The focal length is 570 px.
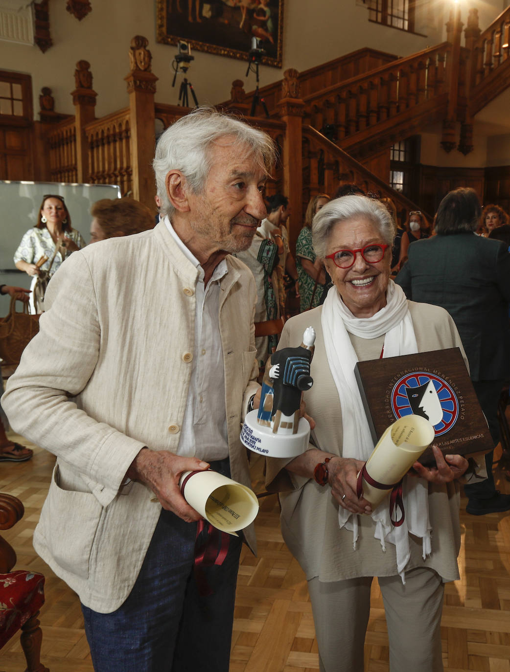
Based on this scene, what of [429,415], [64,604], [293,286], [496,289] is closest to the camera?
[429,415]

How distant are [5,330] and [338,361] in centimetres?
354

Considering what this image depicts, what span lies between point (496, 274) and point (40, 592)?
2567 mm

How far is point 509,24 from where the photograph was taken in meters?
10.9

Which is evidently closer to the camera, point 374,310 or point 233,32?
point 374,310

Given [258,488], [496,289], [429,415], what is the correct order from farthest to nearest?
[258,488], [496,289], [429,415]

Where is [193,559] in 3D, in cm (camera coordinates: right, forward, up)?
(-15, 135, -53)

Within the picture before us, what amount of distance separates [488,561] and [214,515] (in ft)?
7.99

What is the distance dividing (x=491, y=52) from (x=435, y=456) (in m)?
12.3

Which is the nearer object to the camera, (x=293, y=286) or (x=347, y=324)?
(x=347, y=324)

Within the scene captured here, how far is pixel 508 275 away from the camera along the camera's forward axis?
299 cm

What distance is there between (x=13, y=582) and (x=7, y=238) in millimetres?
5031

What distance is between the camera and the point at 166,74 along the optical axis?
31.8 ft

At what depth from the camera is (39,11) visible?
8.16 metres

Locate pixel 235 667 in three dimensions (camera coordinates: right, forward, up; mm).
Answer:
(-74, 2184, -1267)

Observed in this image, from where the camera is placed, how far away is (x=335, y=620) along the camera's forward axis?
159 cm

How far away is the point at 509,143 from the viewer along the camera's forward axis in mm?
12570

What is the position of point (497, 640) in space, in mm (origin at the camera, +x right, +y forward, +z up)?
(988, 2332, -1244)

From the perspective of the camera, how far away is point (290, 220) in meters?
7.30

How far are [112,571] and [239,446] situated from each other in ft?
1.30

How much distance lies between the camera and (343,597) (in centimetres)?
159

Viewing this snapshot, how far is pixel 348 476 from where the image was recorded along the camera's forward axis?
1.43 m
